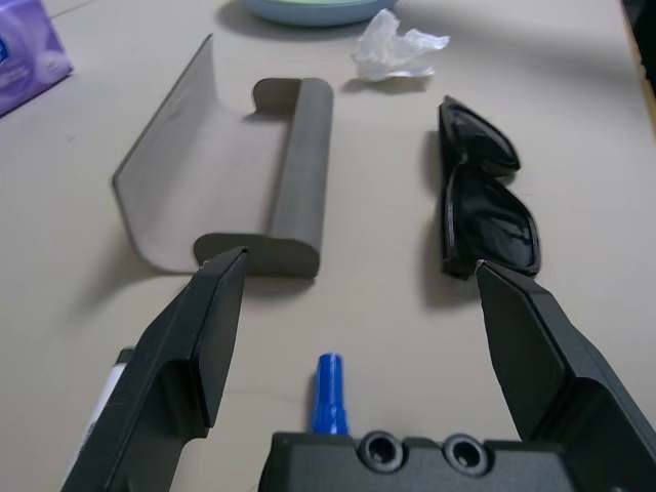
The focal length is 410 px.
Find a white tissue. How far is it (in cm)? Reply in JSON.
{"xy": [385, 55], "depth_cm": 31.8}
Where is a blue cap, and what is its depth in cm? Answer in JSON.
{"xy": [329, 417], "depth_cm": 14.1}
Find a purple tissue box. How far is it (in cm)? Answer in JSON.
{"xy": [35, 62], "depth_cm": 31.3}
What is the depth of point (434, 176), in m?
0.249
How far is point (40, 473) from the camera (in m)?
0.139
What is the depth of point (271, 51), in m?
0.379
